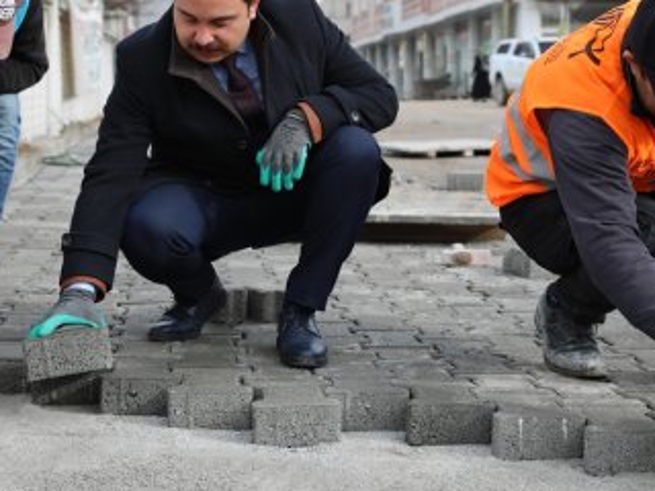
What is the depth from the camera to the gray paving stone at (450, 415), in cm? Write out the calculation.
Opposite edges: (407, 411), (494, 411)
True size parallel to the image plane ~ 21.1 cm
Size in pixels = 494 - 407 = 87 px
Focal length ~ 1320 px
Distance from the camera = focal length * true size / size in pixels = 1320 * 21.1 / 87 = 320.1 cm
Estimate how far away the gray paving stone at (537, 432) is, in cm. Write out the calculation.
Opposite edges: (491, 432), (584, 433)
True size parallel to the image plane ~ 21.6 cm
Size in pixels = sqrt((584 - 491)**2 + (433 - 432)**2) = 93 px
Distance from the camera = focal length * true size / size in pixels = 1320 * 21.6 / 93 = 306.6 cm
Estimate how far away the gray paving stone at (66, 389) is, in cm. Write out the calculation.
Opposite edges: (28, 392), (100, 387)
True size parallel to the image plane ~ 19.2 cm
Size in pixels = sqrt((100 - 28)**2 + (392 - 387)**2) = 72 px
Distance from the camera = focal length * true size / size in pixels = 1320 * 19.2 / 72 = 352.0 cm
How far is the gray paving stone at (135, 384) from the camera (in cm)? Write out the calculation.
Opposite edges: (101, 381), (180, 381)
True size parallel to the image plane ~ 20.5 cm
Size in pixels = 180 - 101 = 79 px
Distance from the camera = focal length * true size / size in pixels = 1320 * 20.5 / 79 = 342.5 cm
